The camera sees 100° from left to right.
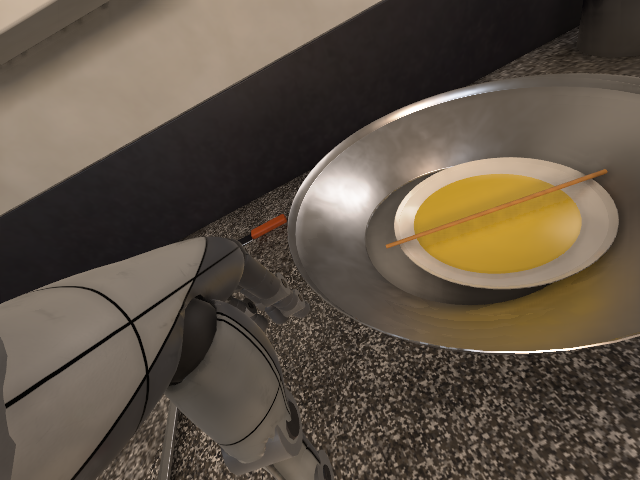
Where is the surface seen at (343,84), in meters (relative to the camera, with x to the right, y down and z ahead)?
(0.088, -0.582, 1.008)

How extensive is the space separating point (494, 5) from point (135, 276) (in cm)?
143.6

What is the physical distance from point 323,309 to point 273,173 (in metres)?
0.69

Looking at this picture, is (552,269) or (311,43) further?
(311,43)

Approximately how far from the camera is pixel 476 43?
1.05m

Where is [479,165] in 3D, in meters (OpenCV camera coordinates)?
(0.419, -0.196, 0.707)

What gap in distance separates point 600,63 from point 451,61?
45.9 centimetres

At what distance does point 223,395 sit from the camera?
0.08 metres

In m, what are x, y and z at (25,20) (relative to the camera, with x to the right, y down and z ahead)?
(-0.870, -0.648, 0.796)

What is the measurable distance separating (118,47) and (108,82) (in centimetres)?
15.8

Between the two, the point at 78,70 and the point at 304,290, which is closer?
the point at 304,290

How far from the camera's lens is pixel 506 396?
16.34 inches

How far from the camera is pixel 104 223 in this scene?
1076 millimetres

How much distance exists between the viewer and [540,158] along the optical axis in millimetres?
665

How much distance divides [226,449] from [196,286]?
0.177 ft

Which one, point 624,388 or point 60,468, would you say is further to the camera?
point 624,388

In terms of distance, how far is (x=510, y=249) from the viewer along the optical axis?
52.7 centimetres

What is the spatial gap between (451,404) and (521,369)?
0.12 m

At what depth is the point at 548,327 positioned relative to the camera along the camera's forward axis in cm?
35.7

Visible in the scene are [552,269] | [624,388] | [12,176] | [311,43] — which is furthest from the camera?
[12,176]

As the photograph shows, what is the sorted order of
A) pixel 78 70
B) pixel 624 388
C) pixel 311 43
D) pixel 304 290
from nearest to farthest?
1. pixel 624 388
2. pixel 304 290
3. pixel 311 43
4. pixel 78 70

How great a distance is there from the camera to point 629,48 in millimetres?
839

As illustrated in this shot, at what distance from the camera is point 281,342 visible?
25.15 inches
